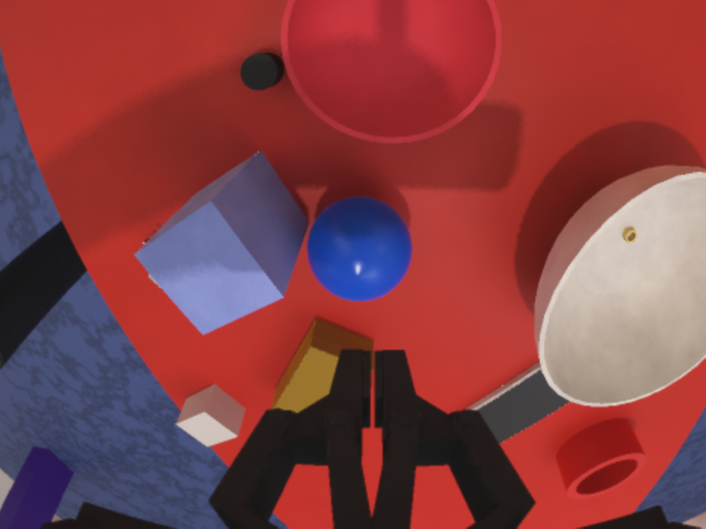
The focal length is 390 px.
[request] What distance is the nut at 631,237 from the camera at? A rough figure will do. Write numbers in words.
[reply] Nine inches
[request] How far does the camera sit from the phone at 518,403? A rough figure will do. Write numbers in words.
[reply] Twelve inches
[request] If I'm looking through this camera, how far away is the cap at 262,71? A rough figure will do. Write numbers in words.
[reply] Seven inches
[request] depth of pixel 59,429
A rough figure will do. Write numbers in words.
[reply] Sixty-eight inches
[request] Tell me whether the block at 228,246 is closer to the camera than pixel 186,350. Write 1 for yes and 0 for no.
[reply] 1
